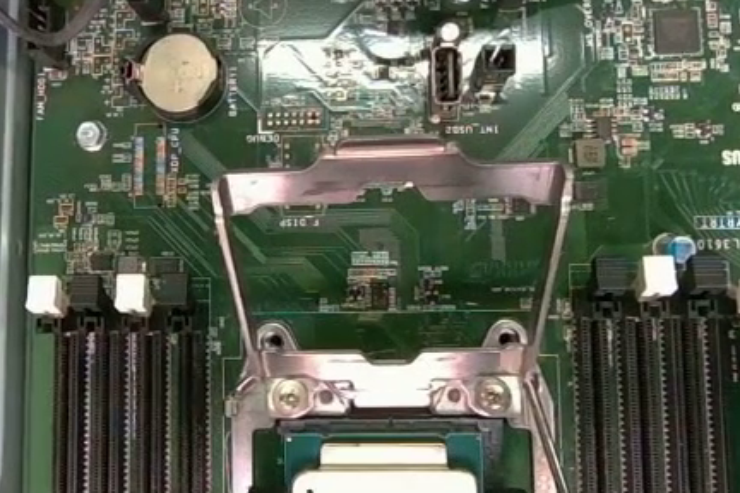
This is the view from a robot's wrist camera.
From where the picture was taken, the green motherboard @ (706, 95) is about 16 centimeters away.
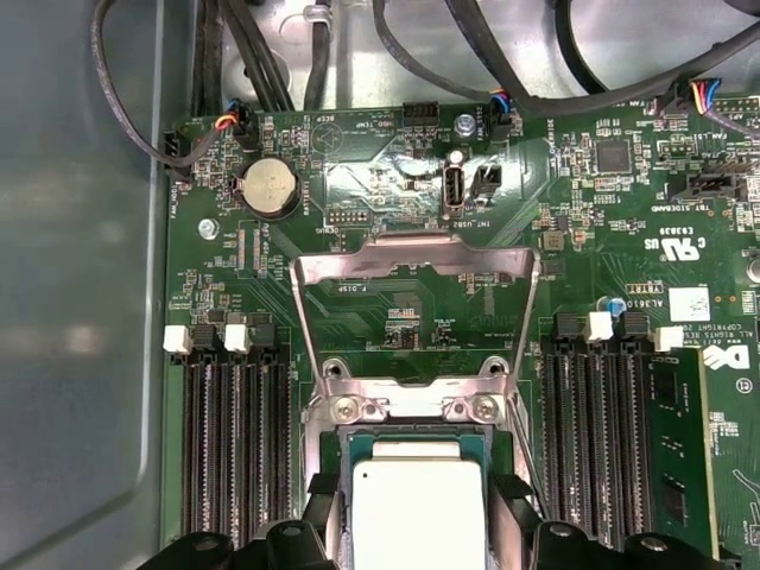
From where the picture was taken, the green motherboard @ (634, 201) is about 16 centimeters away.
